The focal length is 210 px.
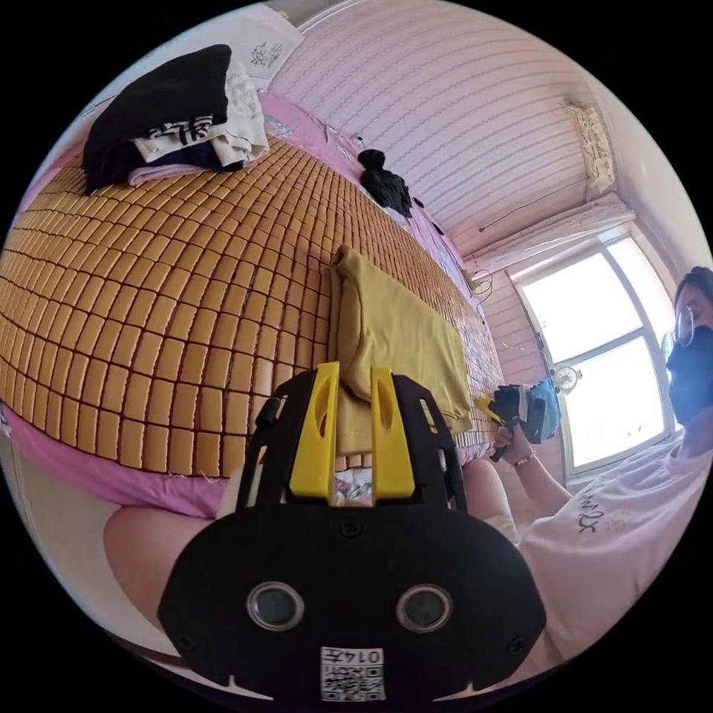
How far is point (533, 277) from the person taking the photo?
179.4 centimetres

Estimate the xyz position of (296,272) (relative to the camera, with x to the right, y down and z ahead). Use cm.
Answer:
(-9.7, -14.0, 29.7)

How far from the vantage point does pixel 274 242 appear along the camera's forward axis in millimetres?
286

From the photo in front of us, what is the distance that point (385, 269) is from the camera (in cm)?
52.8

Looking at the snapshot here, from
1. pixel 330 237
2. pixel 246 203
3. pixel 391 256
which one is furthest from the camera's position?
pixel 391 256

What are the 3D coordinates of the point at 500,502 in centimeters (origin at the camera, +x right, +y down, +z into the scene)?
(39.0, 38.1, 42.5)

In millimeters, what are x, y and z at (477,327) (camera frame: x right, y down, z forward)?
(750, -234, 1196)

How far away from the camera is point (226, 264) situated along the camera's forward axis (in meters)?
0.220

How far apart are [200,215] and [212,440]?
305 mm

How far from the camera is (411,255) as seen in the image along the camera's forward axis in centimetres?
74.0

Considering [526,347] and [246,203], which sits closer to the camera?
[246,203]

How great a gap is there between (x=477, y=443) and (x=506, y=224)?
95.63 inches

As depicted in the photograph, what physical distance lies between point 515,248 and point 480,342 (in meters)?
1.788

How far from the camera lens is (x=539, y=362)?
1600 millimetres

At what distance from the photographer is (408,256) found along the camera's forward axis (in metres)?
0.711

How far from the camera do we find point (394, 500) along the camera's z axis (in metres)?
0.060

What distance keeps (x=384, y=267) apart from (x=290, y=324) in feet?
1.218

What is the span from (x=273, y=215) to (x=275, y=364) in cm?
28.3

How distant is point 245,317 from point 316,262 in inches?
7.28

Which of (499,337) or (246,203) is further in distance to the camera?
(499,337)

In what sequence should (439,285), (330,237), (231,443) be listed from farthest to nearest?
(439,285) → (330,237) → (231,443)

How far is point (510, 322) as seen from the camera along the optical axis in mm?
1871

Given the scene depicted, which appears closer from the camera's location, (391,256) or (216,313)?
(216,313)
